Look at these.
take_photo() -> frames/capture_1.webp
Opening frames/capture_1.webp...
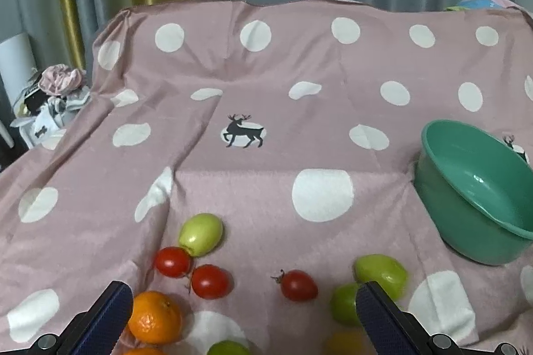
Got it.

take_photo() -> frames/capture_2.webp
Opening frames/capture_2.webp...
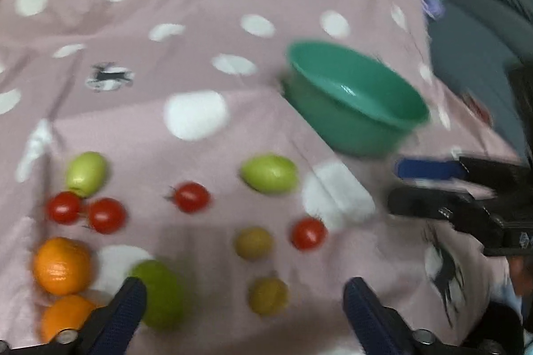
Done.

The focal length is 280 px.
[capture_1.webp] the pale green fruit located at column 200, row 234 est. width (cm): 3.7
